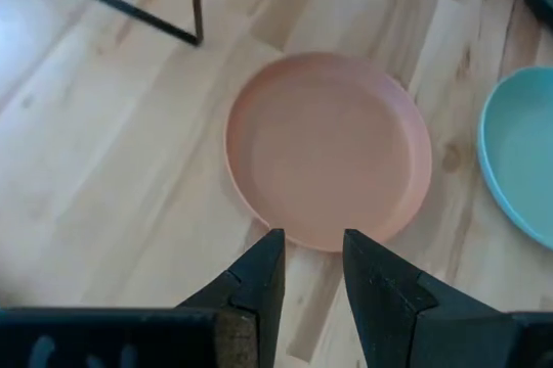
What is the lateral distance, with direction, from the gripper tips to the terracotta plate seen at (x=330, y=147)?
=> About 1.1 inches right.
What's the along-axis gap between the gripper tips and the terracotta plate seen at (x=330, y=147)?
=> Estimated 8.2 inches.
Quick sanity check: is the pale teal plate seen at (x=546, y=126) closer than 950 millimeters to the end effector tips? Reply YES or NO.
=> YES
